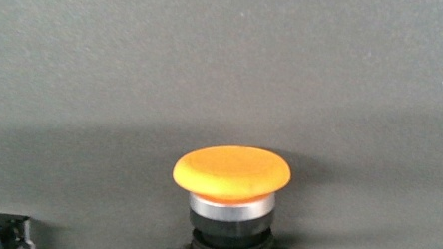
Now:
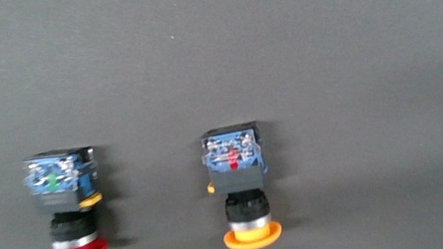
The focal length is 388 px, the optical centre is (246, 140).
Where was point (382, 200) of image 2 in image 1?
out of view
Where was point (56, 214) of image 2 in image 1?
out of view
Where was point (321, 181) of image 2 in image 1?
out of view
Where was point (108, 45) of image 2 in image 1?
out of view
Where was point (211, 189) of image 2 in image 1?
out of view
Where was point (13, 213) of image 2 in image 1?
out of view
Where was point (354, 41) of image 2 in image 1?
[192, 147]
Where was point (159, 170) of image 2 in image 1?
out of view
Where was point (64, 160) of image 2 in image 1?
out of view
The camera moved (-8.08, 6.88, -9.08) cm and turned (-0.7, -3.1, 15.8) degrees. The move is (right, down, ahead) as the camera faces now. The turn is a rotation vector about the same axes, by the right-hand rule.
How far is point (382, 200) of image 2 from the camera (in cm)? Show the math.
Match in image 1: out of view, so can't triangulate
Estimated depth ≈ 26.8 cm
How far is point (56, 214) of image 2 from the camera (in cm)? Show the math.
Match in image 1: out of view, so can't triangulate
Estimated depth ≈ 26.7 cm
